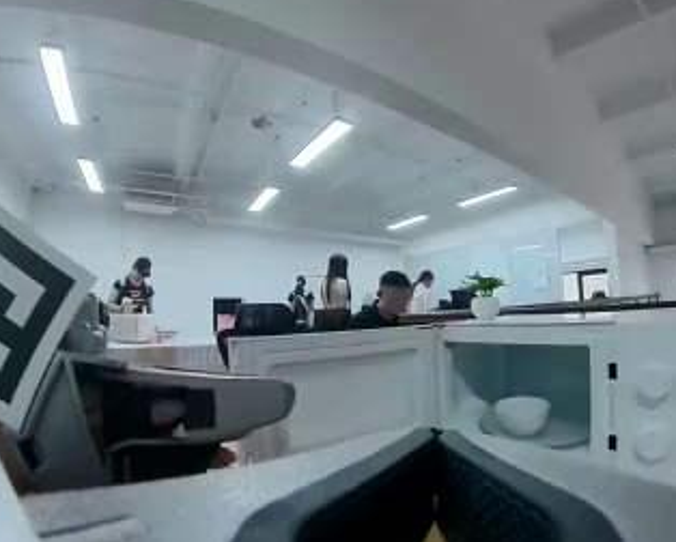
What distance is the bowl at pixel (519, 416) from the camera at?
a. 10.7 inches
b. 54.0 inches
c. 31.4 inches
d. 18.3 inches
d
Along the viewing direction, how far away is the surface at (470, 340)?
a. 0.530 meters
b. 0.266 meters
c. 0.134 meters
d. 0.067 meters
a
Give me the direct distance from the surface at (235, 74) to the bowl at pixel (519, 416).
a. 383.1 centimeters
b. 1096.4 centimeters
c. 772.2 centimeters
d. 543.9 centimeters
a
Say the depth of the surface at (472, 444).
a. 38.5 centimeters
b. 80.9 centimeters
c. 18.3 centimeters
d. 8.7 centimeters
d
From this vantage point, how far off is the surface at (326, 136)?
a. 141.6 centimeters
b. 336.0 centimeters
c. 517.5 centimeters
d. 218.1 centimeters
b
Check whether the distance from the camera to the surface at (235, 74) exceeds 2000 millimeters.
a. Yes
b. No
a
